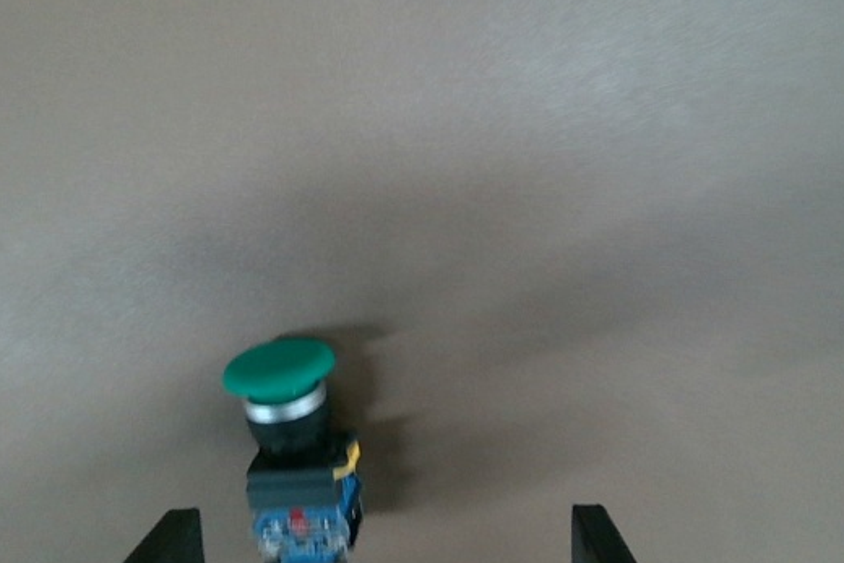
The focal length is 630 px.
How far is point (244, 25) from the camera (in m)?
0.213
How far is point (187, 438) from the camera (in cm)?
25.5
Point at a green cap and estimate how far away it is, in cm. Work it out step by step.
Position in the image: (275, 373)
Edges: (226, 387), (333, 355)
Apparent span = √((333 − 226)² + (387 − 355)²) = 112 px
Actual span ≈ 3.8 cm
Distance = focal length × actual span / apparent span = 630 × 3.8 / 112 = 21.4 cm
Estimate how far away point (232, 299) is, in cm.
23.8
